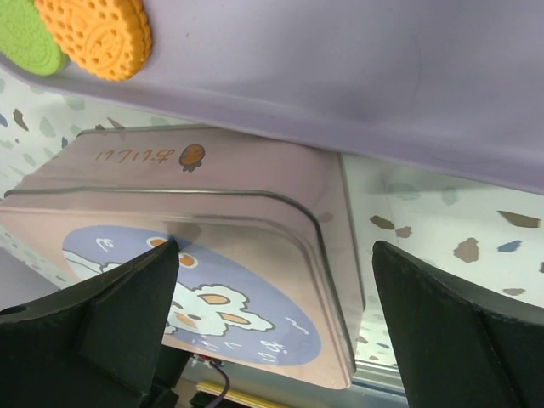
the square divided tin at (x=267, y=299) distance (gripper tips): 2.7 centimeters.
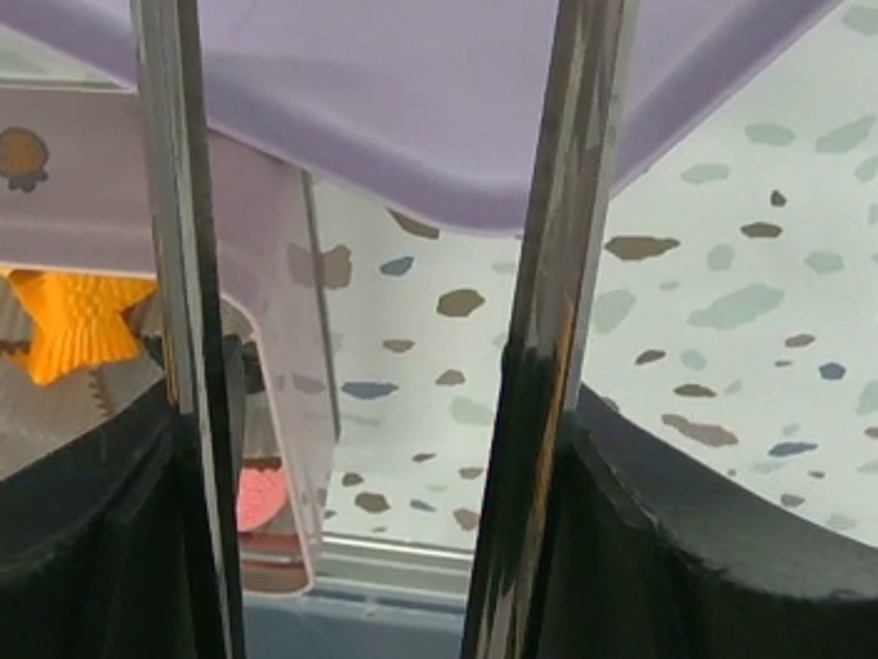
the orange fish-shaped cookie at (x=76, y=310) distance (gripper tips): 12.0 centimeters.
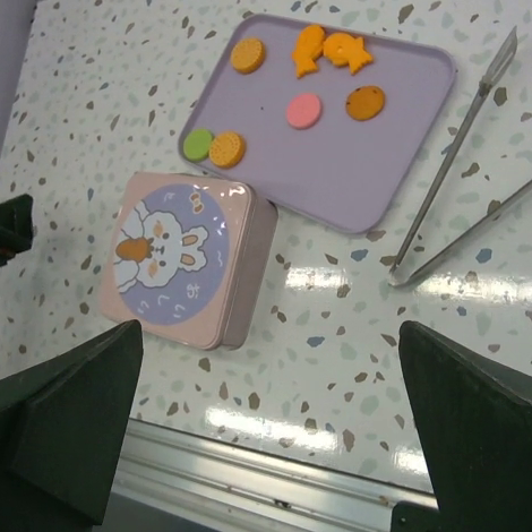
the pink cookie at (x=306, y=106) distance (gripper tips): 43.9 centimeters.
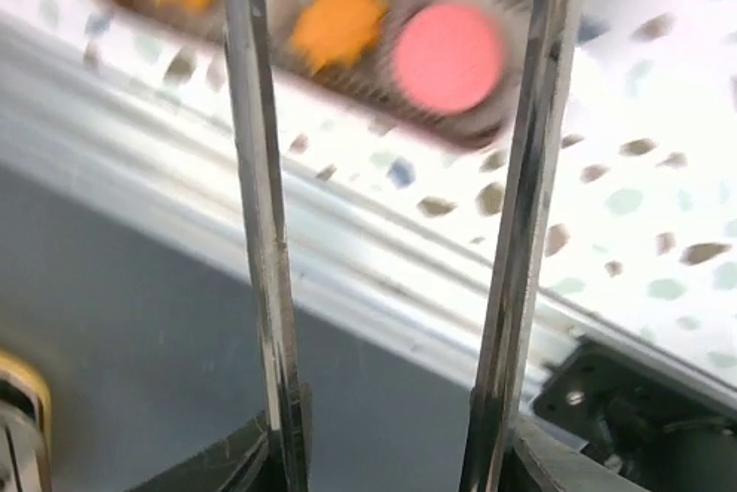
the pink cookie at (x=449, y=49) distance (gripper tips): 16.8 centimeters.
